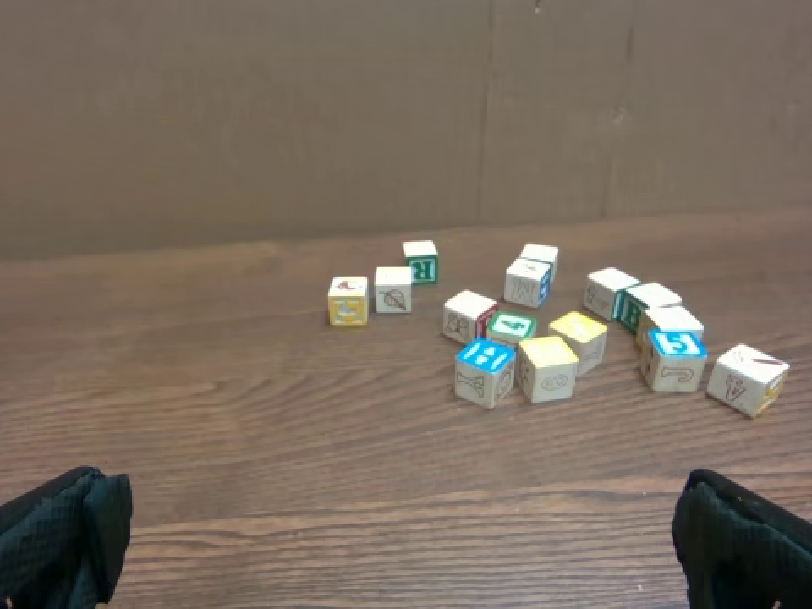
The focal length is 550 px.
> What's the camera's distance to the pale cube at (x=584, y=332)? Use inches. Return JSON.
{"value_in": 15.1}
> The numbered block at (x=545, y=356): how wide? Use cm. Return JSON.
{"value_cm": 3.6}
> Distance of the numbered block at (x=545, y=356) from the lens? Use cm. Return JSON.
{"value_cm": 35.9}
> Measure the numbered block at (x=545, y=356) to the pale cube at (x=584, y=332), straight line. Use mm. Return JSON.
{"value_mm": 44}
